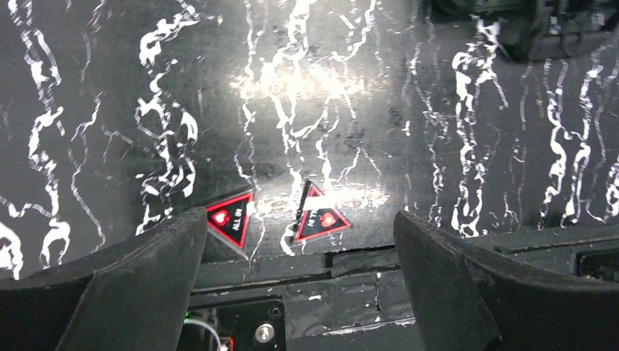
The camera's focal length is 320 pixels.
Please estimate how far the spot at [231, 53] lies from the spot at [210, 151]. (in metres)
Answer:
0.093 metres
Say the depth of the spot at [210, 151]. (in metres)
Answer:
0.302 metres
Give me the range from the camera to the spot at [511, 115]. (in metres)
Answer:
0.376 metres
